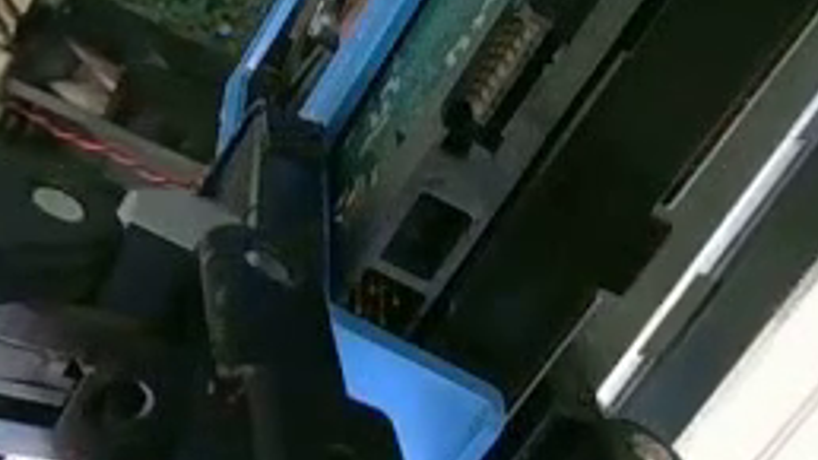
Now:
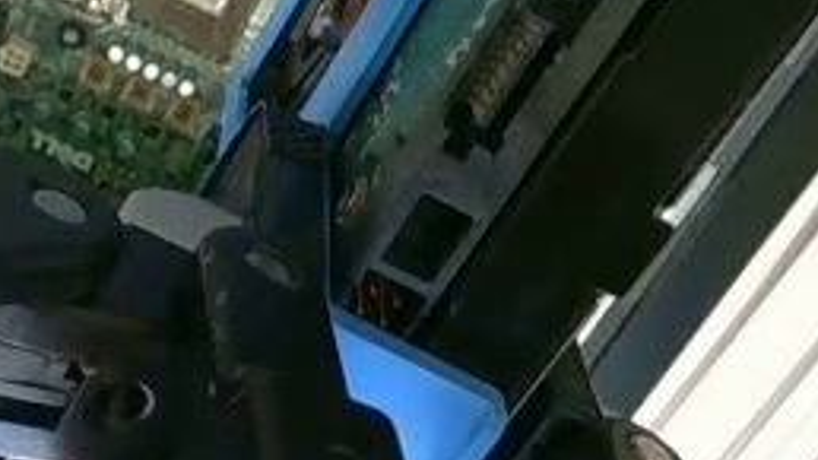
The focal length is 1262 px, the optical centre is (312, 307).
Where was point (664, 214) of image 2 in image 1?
moved
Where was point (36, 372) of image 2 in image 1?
moved
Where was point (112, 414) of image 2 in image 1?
on the gripper
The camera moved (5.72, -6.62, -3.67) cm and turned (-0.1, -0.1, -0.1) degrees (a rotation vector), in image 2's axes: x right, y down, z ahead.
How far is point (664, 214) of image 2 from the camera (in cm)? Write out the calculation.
In image 1: it moved, so can't triangulate
Depth: about 13.3 cm
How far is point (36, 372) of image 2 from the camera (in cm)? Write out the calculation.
In image 1: it moved, so can't triangulate
Depth: about 11.2 cm
